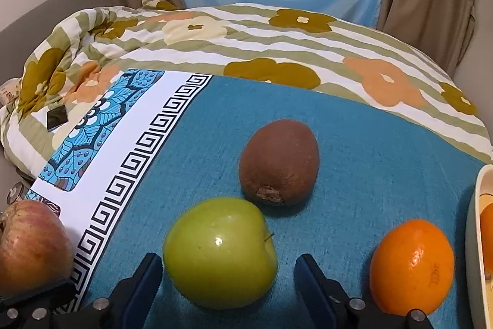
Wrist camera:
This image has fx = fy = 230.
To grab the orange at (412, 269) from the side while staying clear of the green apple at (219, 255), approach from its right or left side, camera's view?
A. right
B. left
A. right
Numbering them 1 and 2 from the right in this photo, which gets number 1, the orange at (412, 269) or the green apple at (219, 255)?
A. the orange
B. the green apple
A. the orange
